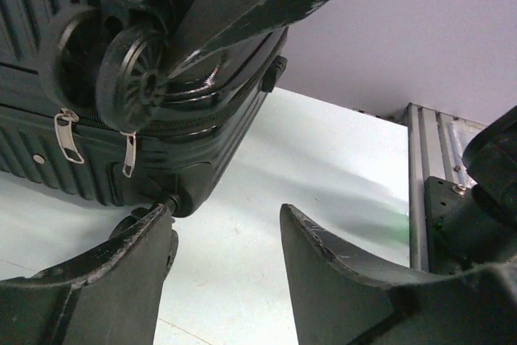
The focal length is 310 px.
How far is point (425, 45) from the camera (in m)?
0.492
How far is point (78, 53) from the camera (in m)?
0.140
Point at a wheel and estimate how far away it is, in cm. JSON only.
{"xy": [130, 82], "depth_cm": 13.5}
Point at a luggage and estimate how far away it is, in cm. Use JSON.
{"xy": [20, 57], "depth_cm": 20.4}
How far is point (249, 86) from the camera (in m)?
0.267
